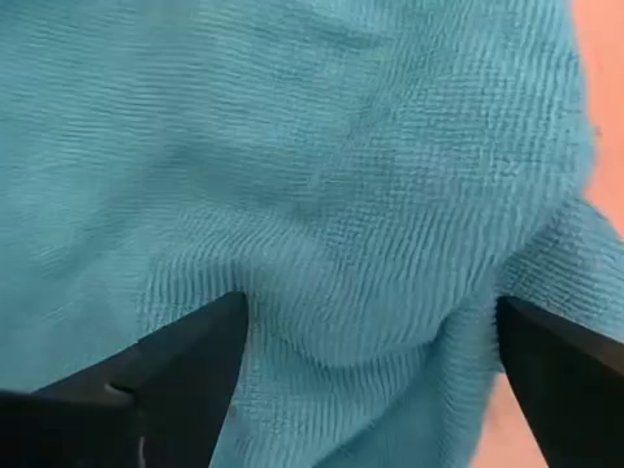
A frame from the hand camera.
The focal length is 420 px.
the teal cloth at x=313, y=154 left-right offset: left: 17mm
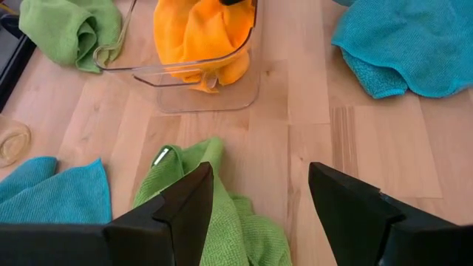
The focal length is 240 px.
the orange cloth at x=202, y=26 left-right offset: left: 52mm
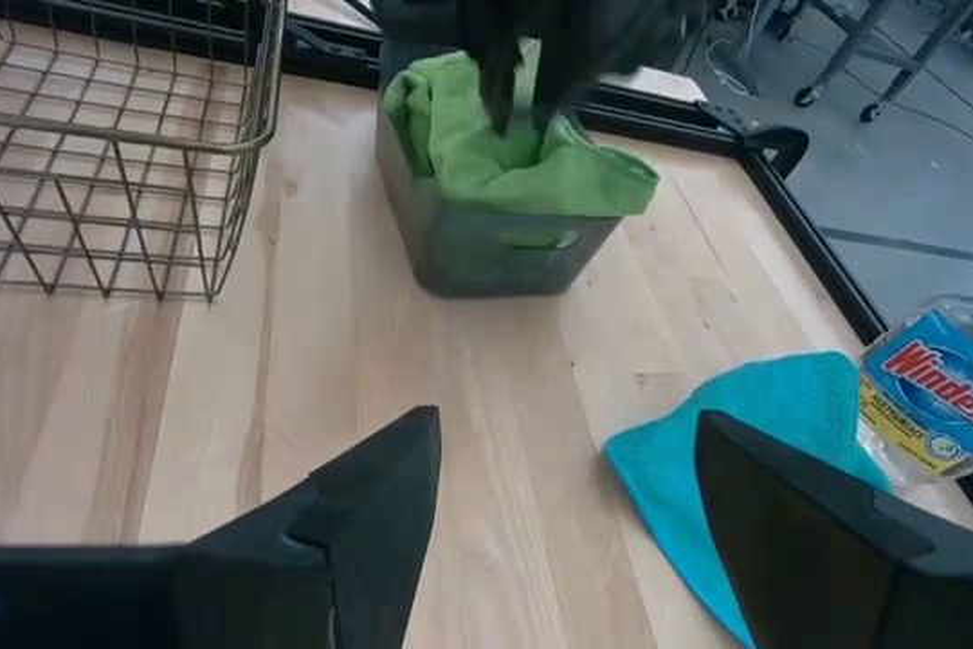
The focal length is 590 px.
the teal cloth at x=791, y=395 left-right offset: right: 147mm
